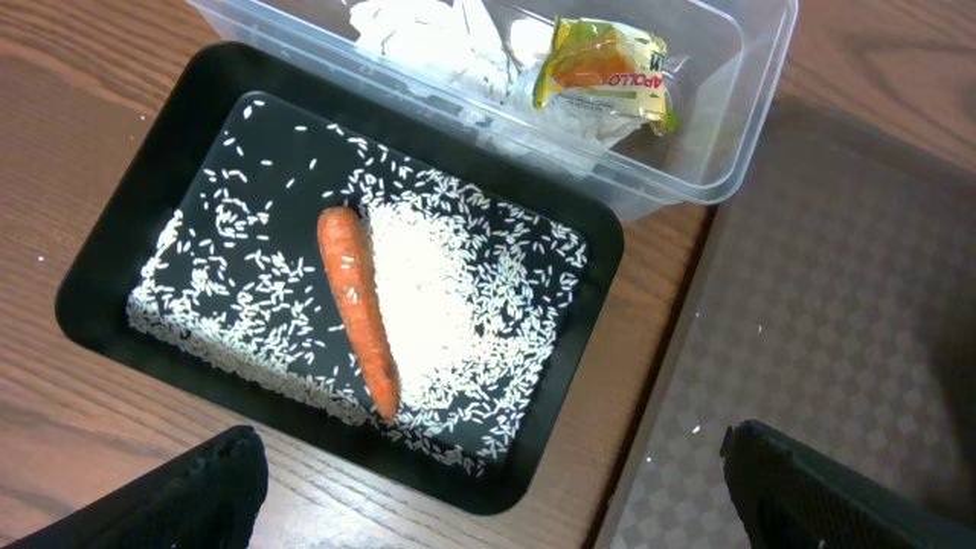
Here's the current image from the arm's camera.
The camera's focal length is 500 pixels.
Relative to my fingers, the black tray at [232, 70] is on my left.
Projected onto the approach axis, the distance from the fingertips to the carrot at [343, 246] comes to 193 mm.
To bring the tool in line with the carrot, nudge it left.
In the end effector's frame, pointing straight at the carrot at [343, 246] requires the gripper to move down.
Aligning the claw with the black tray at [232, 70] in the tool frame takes 158 mm to the left and 52 mm up.
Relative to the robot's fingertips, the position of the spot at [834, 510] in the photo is lower.
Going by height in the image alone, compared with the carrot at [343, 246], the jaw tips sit lower.
